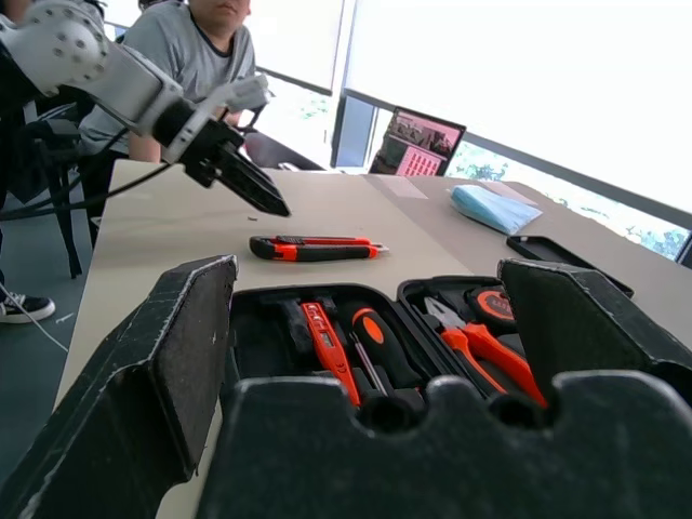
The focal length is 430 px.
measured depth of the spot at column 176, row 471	3 in
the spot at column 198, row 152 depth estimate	15 in
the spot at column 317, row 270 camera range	17 in
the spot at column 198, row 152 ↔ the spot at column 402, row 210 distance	14 in
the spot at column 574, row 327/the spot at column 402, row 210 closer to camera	The spot at column 574, row 327
